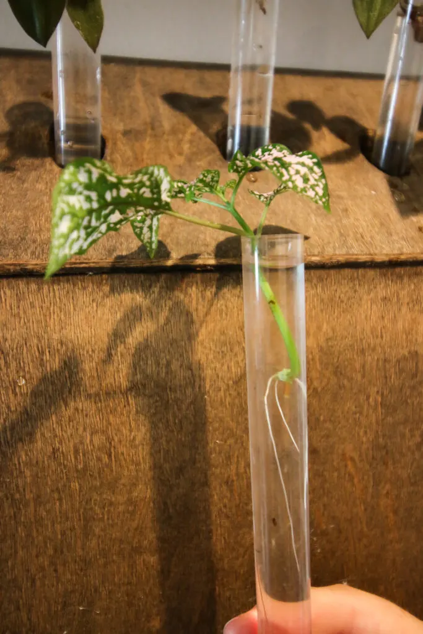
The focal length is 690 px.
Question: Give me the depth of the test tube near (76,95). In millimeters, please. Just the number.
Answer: 291

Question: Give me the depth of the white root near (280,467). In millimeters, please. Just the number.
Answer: 241

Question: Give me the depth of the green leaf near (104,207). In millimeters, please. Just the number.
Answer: 194

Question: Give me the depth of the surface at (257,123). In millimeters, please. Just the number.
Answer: 310

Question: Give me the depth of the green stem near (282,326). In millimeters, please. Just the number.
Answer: 238

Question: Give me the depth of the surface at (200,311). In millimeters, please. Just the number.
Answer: 277

